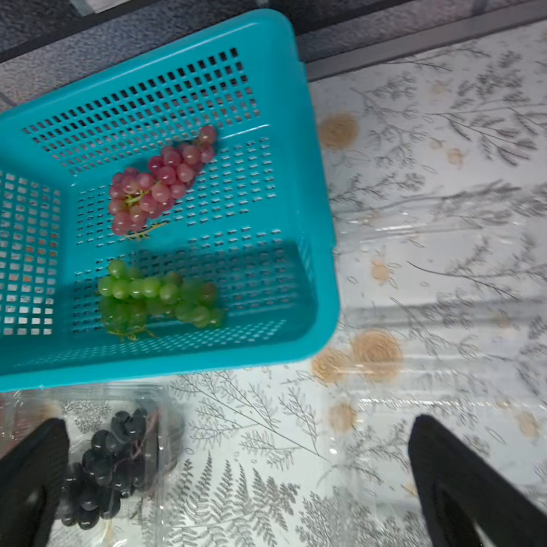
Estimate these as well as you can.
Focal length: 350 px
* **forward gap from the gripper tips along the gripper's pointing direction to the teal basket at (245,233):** 25.9 cm
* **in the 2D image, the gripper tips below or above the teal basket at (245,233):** below
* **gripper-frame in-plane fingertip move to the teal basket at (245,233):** right: 0.9 cm, then down: 6.8 cm
